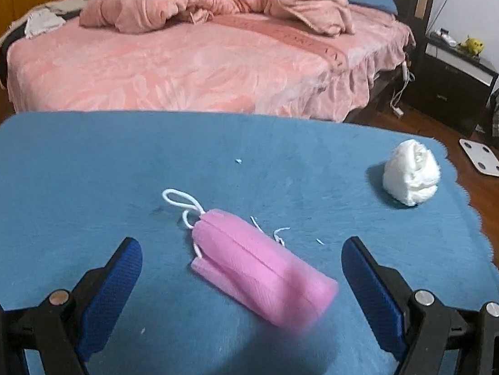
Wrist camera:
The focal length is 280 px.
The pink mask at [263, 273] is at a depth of 14 cm.
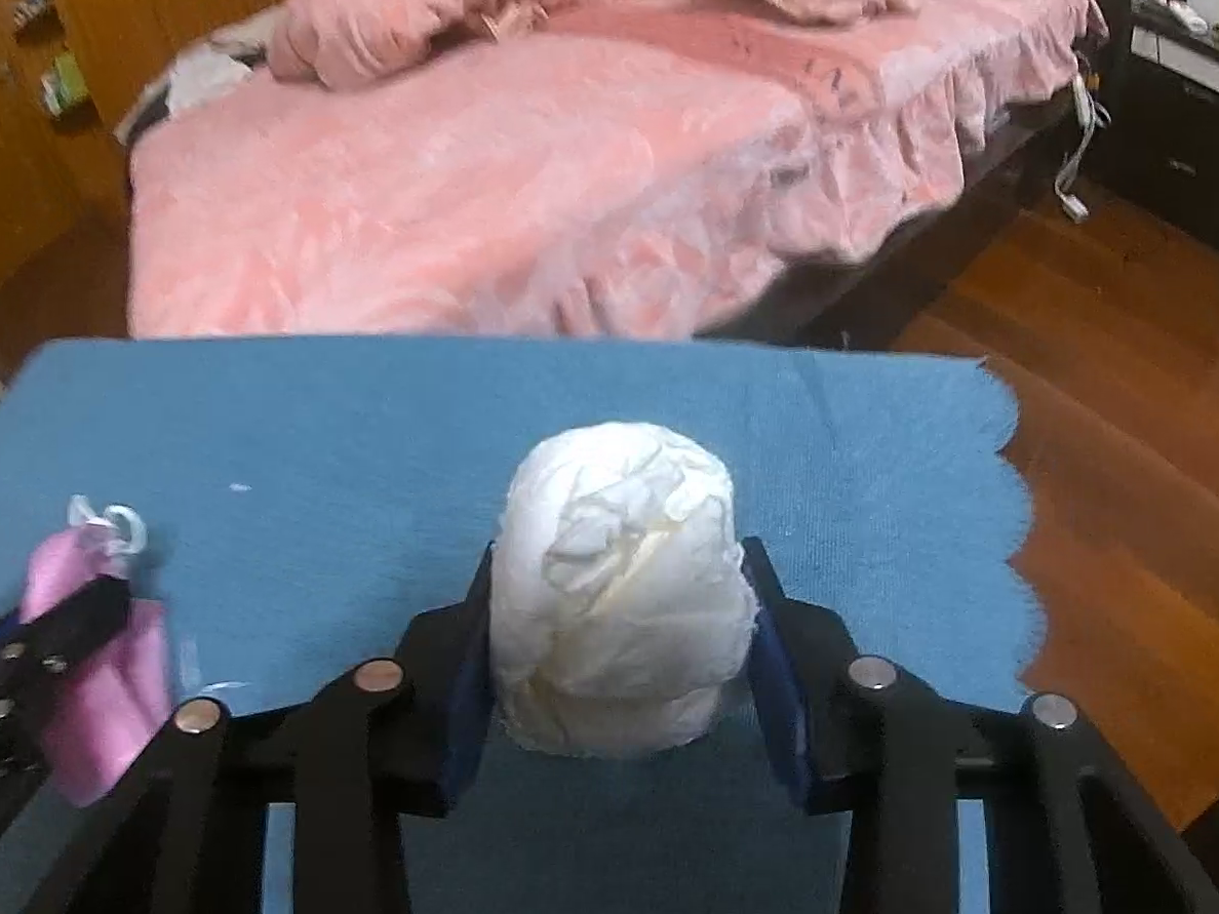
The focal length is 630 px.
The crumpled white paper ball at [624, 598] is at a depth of 9 cm.
